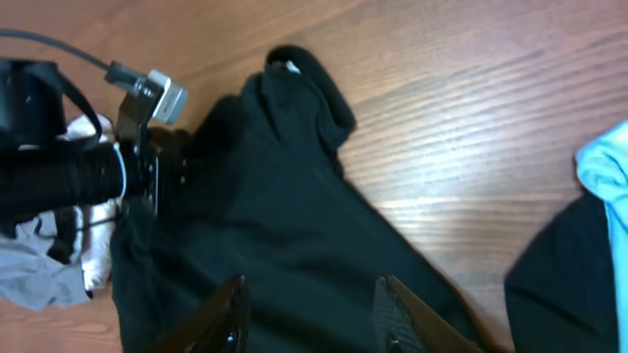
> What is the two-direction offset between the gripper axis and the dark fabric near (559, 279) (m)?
0.206 right; 0.117 down
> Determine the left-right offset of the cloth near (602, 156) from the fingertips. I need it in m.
0.225 right
